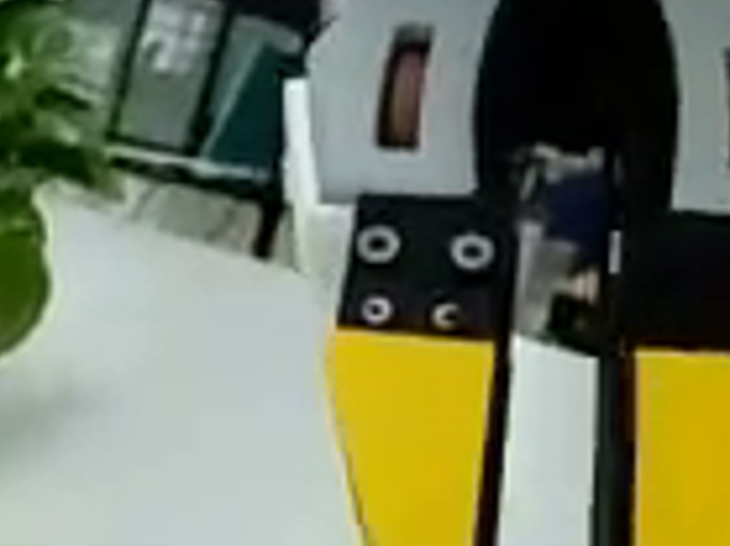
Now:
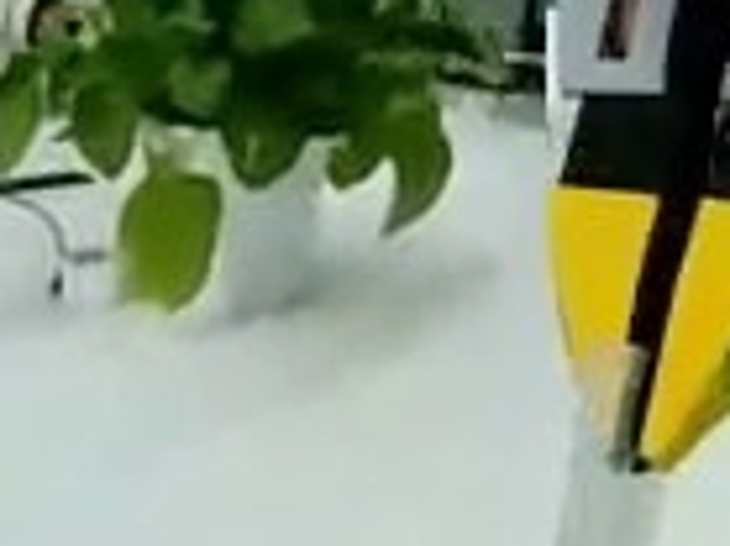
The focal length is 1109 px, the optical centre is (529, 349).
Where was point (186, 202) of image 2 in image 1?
out of view
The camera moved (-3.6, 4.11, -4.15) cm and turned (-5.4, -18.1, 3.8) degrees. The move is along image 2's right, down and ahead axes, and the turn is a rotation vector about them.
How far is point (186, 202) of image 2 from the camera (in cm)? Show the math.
In image 1: out of view, so can't triangulate
Depth by eye ~ 65.2 cm
